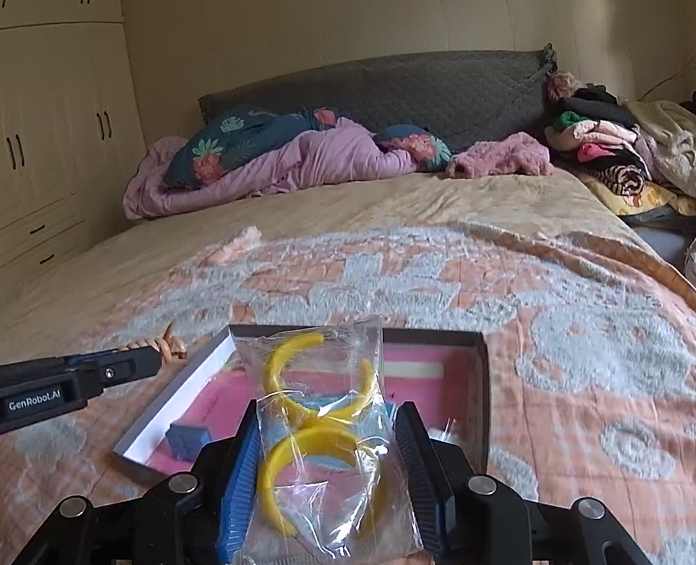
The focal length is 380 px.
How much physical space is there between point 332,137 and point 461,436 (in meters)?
1.40

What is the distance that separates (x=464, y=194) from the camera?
43.16 inches

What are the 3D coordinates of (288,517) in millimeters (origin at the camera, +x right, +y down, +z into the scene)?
(-16, 63, 88)

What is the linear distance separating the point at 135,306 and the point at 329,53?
6.649 feet

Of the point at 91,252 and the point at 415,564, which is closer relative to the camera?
the point at 415,564

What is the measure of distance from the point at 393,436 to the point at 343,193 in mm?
1279

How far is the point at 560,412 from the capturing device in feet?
0.95

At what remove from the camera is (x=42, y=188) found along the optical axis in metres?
1.75

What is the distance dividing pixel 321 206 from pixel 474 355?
0.90 metres

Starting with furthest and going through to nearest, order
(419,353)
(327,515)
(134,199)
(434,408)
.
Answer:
(134,199) → (419,353) → (434,408) → (327,515)

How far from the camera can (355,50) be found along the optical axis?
1.99 m

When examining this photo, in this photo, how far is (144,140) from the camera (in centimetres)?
259.4

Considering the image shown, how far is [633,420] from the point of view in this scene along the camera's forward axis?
25.7 centimetres

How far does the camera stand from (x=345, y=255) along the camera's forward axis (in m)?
0.73

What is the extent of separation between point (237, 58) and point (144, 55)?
0.88 meters

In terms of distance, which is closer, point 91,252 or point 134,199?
point 91,252

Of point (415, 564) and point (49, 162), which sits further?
point (49, 162)

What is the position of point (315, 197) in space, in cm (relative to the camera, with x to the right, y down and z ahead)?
(-11.5, -31.0, 135.4)

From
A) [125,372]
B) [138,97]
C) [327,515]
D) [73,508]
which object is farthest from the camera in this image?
[138,97]

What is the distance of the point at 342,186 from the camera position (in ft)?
4.81

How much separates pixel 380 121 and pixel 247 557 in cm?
209.2

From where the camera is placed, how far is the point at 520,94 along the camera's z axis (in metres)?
1.67

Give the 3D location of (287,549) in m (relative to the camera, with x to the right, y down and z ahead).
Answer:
(-0.016, 0.073, 0.084)
